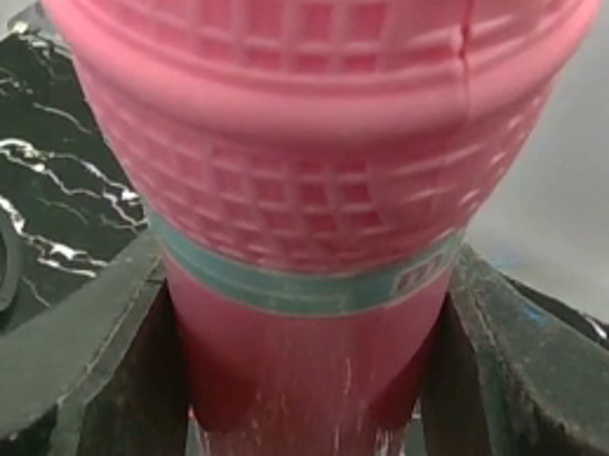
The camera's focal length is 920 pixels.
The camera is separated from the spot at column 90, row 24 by 2.5 inches.
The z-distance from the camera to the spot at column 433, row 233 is 3.2 inches.
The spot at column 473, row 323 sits 3.9 inches from the camera.
